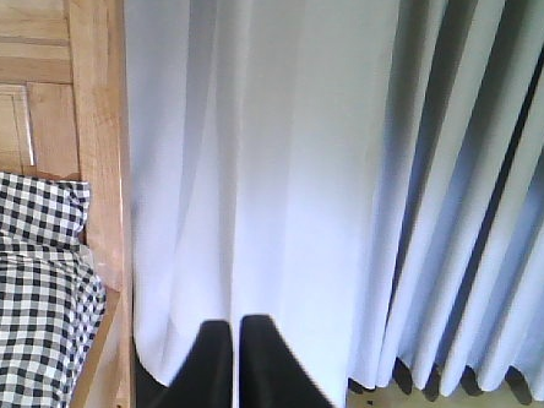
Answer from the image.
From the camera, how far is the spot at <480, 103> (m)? 1.109
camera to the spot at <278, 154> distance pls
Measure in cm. 97.3
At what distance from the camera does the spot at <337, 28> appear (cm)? 90.8
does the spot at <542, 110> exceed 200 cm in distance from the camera No
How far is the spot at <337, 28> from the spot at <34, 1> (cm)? 42.3
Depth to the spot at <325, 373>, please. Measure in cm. 113.1
